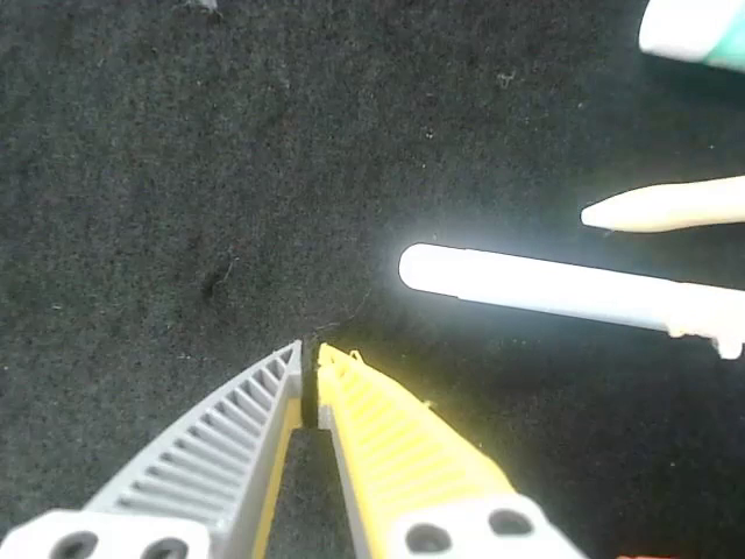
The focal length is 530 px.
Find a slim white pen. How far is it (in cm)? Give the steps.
Location: (664, 206)
Edge pixels: (661, 185), (666, 230)
Size in the image = sqrt((666 - 661)^2 + (230 - 185)^2) = 45 px
True size ≈ 1.1 cm
Depth = focal length * true size / size in the image = 530 * 1.1 / 45 = 13.0 cm
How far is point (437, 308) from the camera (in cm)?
14.5
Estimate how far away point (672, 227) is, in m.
0.138
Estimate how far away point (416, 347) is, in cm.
14.5
